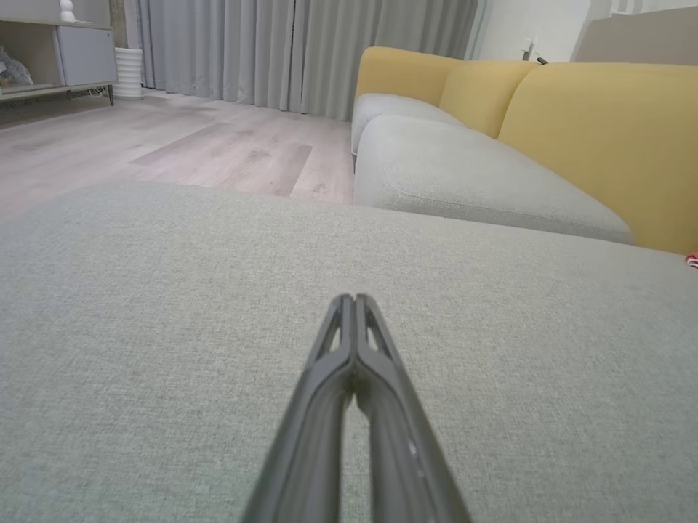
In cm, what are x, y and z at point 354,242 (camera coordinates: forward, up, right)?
(34.1, 1.8, 0.5)

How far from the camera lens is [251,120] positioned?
275.8 cm

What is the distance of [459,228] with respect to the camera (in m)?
0.431

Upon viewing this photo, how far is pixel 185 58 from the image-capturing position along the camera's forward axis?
3278 millimetres

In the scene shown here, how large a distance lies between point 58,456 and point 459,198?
667 mm

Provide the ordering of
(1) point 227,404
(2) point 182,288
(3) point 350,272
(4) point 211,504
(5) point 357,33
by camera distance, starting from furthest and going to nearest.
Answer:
1. (5) point 357,33
2. (3) point 350,272
3. (2) point 182,288
4. (1) point 227,404
5. (4) point 211,504

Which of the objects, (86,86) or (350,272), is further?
(86,86)

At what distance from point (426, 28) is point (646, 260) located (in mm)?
3475

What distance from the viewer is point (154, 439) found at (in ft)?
0.516

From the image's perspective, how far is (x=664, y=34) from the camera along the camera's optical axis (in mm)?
1158

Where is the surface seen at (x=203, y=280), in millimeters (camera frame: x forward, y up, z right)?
(258, -14, -106)

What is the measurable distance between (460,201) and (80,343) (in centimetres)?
62.6

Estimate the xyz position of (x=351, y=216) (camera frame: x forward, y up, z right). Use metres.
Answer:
(0.411, 0.051, 0.003)

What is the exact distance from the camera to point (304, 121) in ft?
10.258

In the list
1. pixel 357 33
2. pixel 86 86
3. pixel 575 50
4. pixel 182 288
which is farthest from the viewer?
pixel 357 33

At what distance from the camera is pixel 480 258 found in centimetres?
34.6

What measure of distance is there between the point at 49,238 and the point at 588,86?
132.5cm

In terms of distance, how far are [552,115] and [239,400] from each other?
1382 millimetres

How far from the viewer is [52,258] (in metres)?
0.266

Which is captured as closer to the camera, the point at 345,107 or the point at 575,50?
the point at 575,50

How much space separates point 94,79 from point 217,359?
9.254ft

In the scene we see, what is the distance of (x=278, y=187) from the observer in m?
1.580

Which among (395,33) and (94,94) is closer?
(94,94)
